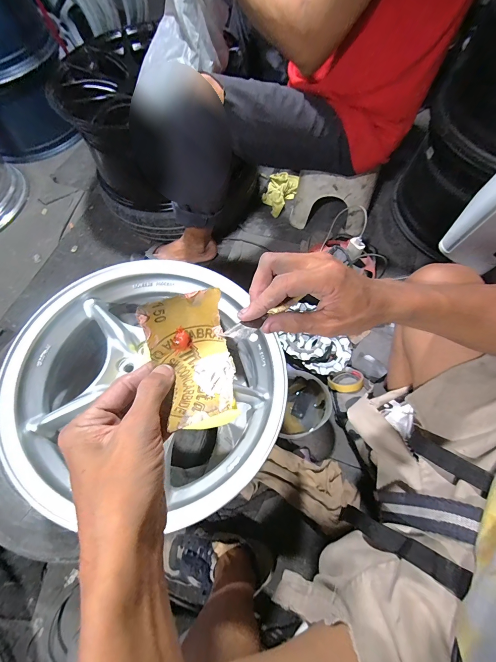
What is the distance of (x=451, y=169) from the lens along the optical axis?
0.700 meters

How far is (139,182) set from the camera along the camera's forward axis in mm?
789

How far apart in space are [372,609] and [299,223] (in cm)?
93.1

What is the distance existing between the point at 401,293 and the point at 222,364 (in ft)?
0.658

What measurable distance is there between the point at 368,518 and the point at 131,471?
37.8cm

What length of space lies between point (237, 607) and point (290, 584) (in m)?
0.078

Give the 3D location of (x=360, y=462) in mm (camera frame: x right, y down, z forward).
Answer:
(265, 311, 670)

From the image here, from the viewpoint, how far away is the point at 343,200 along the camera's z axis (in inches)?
33.01

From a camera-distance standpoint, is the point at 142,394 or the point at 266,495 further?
the point at 266,495

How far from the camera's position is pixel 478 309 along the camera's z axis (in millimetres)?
298

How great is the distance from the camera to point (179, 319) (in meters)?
0.245

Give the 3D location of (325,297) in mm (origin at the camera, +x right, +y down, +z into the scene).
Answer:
(73, -31, 267)

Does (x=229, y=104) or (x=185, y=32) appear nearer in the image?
(x=229, y=104)

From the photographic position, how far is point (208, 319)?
25.6cm

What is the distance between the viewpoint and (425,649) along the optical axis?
26.7 centimetres

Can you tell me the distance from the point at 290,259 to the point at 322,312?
0.191ft

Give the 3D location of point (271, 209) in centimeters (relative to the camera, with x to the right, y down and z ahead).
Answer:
(8.3, -42.3, 98.7)

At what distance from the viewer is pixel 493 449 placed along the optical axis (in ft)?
1.128

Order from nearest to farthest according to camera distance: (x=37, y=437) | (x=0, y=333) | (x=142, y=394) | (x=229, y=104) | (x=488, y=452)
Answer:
(x=142, y=394) < (x=488, y=452) < (x=37, y=437) < (x=229, y=104) < (x=0, y=333)

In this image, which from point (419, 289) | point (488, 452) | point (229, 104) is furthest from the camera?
point (229, 104)

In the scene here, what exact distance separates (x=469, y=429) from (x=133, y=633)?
0.421m

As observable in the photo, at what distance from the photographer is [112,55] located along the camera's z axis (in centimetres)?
76.1

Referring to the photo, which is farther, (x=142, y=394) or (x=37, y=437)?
(x=37, y=437)
